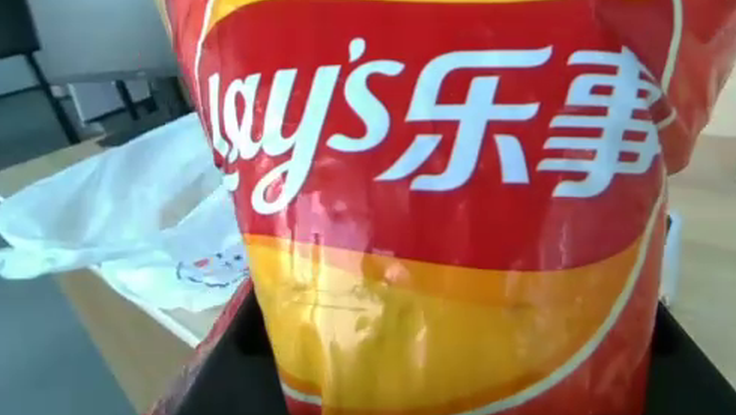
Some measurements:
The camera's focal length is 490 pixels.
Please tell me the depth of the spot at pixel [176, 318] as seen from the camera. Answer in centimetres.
~32 cm
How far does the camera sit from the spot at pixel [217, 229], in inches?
~12 in
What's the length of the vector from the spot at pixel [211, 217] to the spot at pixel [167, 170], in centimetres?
~22 cm
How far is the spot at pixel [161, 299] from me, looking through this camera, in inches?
~13 in
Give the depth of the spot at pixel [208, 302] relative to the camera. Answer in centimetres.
~32 cm
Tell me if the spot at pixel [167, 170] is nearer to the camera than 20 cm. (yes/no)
no
